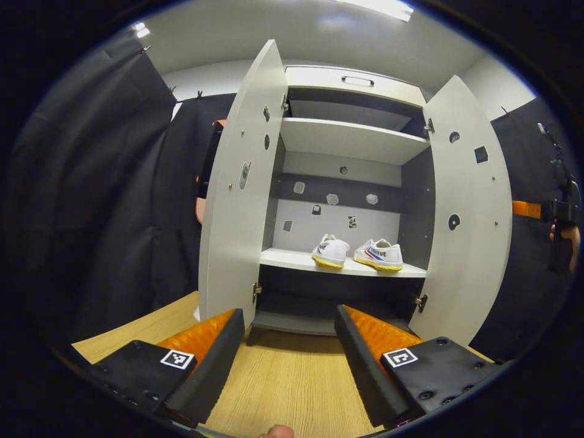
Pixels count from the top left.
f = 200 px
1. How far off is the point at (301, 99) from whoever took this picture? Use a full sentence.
The depth of the point at (301, 99) is 0.596 m.
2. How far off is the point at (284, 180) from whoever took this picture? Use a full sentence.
The depth of the point at (284, 180) is 0.772 m.
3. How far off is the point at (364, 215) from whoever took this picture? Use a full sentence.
The depth of the point at (364, 215) is 0.734 m.
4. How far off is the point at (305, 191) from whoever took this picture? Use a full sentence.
The depth of the point at (305, 191) is 0.762 m.
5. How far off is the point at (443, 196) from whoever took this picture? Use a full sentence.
The depth of the point at (443, 196) is 0.392 m.
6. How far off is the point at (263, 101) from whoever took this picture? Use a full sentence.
The depth of the point at (263, 101) is 0.322 m.
